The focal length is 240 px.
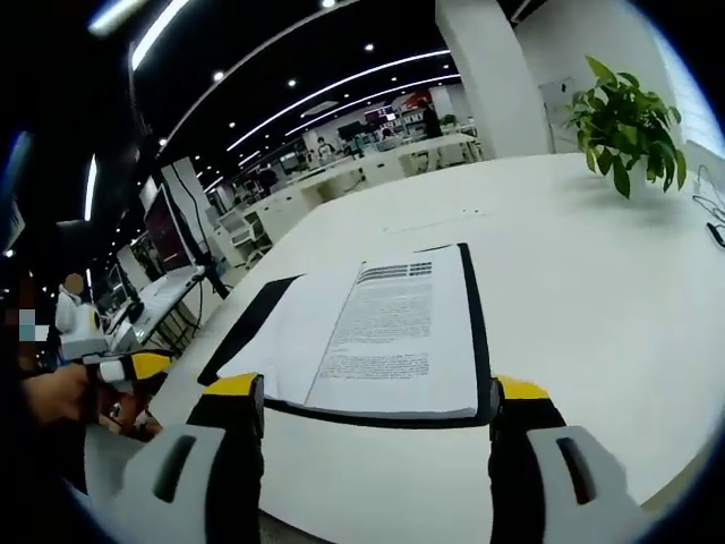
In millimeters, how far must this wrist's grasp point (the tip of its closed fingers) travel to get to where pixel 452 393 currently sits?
106

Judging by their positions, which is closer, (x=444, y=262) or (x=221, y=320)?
(x=444, y=262)

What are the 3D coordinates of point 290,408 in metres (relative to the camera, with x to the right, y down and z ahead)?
(-0.099, 0.158, 0.246)

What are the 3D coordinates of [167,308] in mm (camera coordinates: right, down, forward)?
(-481, 73, 404)

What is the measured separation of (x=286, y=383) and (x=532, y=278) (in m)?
0.359

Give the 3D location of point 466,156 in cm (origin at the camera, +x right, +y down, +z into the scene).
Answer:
(192.7, -247.9, 418.9)

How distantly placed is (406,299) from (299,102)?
563.1cm

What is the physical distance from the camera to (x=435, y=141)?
2.445 m

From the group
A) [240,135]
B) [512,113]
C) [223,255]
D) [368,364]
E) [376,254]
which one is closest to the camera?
[368,364]

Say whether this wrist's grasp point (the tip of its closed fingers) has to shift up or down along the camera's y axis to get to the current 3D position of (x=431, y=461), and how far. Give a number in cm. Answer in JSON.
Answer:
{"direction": "down", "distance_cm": 9.4}

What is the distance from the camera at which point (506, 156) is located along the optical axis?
2.115 meters

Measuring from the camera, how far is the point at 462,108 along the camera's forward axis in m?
5.120

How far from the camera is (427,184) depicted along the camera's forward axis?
2.747 feet

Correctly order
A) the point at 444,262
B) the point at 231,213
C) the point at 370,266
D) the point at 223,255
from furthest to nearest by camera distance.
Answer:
the point at 223,255, the point at 231,213, the point at 370,266, the point at 444,262

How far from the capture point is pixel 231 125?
3515 mm

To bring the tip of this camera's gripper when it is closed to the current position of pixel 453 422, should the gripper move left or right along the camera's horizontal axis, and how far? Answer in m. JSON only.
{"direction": "right", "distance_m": 0.069}

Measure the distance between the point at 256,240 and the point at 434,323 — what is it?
324.9 centimetres

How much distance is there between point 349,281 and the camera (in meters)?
0.425

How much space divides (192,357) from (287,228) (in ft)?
8.313

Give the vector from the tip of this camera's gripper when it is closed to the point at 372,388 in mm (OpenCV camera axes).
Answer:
(-4, 52, 103)

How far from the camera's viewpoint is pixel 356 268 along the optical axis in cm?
45.6

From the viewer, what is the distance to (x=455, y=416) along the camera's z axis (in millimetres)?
179

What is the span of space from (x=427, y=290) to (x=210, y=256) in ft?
2.163

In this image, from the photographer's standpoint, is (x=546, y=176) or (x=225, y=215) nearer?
(x=546, y=176)

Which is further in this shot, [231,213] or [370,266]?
[231,213]

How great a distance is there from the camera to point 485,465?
133 millimetres

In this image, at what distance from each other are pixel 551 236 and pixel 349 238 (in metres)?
0.482
